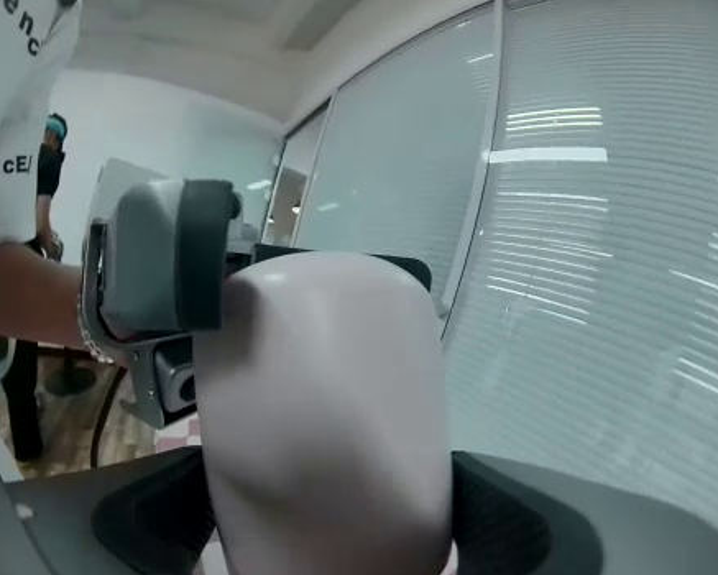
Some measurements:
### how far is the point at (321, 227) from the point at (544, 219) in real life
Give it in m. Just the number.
0.983

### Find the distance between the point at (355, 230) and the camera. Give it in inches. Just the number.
40.5

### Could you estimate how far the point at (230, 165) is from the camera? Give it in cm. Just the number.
200.2

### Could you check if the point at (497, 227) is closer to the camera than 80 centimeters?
yes

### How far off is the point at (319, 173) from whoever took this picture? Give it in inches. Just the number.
55.1

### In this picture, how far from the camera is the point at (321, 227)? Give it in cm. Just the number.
126.7

